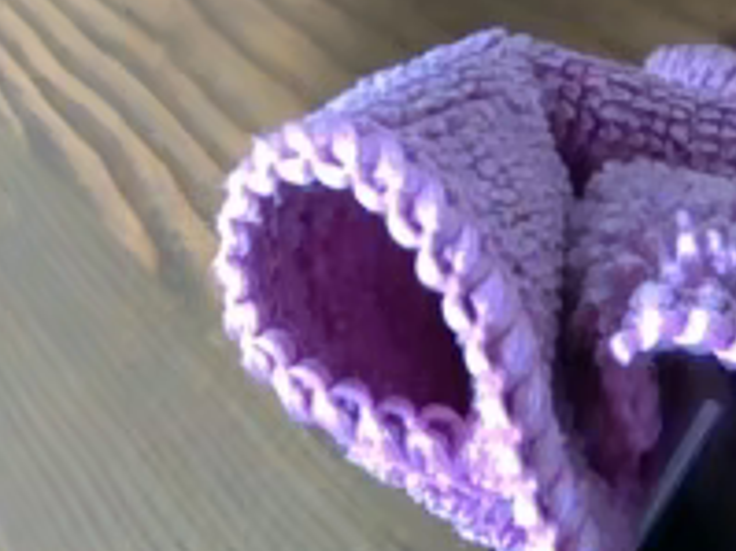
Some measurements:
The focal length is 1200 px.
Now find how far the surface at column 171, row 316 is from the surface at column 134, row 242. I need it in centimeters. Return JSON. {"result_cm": 2.5}
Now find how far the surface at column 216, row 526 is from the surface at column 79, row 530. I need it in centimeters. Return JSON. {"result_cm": 4.4}
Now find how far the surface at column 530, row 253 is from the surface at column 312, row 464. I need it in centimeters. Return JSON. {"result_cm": 14.9}
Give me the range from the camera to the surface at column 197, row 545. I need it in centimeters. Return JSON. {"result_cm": 23.8}
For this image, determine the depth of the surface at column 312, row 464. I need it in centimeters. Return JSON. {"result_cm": 22.0}
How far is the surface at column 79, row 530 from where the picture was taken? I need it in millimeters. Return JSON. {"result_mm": 266}
